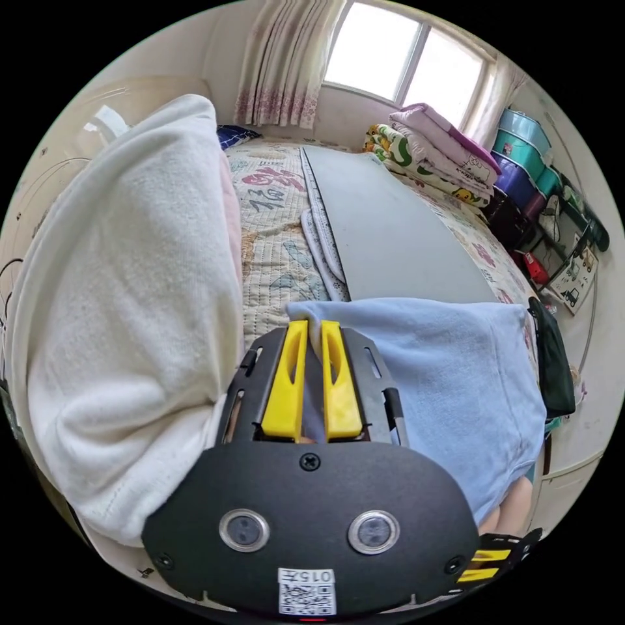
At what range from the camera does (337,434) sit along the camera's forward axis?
61 mm

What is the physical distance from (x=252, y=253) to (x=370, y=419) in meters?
0.33

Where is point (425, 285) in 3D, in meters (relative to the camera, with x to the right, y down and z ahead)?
(0.220, -0.064, 0.320)

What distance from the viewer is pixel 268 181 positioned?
19.08 inches

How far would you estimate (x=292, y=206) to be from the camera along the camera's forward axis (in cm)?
43.5

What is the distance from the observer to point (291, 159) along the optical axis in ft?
2.27

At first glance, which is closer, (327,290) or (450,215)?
(327,290)

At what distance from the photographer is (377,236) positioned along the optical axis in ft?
1.25

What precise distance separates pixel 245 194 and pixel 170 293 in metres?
0.51

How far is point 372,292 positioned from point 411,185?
1164 millimetres

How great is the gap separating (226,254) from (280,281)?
8.38 inches

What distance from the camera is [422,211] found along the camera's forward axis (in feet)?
1.90

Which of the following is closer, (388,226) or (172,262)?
(172,262)

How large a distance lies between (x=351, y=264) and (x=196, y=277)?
0.924ft

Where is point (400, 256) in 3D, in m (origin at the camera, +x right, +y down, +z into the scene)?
(0.186, -0.132, 0.355)

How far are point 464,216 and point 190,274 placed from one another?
1.51 meters

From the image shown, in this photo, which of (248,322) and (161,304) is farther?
(248,322)

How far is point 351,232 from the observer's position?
1.207 feet

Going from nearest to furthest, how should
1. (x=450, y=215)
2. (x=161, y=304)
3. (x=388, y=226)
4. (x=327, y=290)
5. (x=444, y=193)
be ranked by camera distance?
1. (x=161, y=304)
2. (x=327, y=290)
3. (x=388, y=226)
4. (x=450, y=215)
5. (x=444, y=193)

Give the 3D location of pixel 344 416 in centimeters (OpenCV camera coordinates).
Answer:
(1.2, 3.9, 6.6)

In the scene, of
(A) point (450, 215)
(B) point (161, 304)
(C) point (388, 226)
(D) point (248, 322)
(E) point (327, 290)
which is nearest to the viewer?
(B) point (161, 304)

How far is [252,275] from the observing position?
295mm

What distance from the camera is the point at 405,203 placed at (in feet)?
1.90
